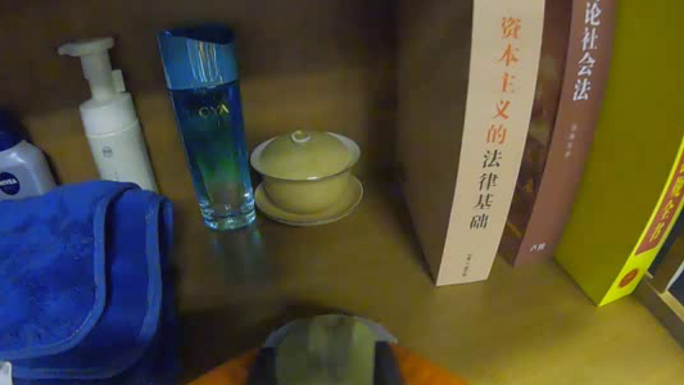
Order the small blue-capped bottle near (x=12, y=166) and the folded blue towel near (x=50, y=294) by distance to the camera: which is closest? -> The folded blue towel is closer.
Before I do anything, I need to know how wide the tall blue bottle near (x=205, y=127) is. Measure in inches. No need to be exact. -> My estimate is 2 in.
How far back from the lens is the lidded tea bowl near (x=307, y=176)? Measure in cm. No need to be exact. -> Somewhere near 29 cm.
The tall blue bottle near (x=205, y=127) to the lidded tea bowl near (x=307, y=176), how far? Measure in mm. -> ~82 mm
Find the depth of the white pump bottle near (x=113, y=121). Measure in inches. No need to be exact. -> About 11 in.
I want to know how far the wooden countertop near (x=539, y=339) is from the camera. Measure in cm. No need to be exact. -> It's about 22 cm away.
